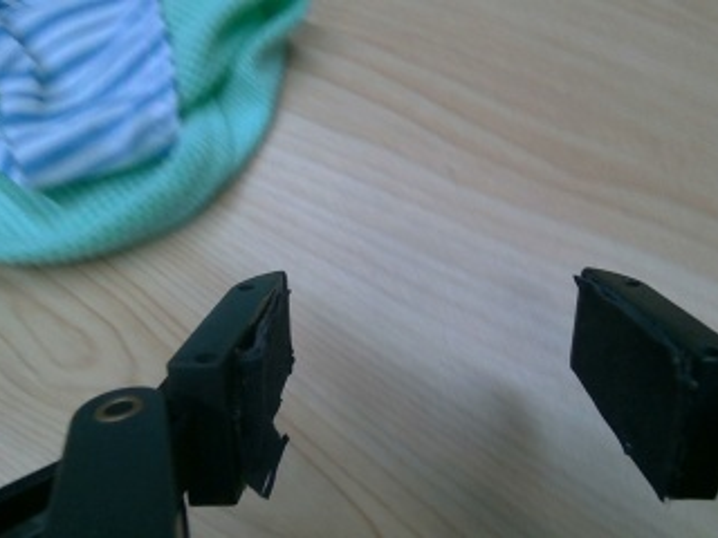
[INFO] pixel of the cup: not in view
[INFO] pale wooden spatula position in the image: not in frame
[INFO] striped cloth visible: true
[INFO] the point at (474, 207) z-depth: 15.0cm
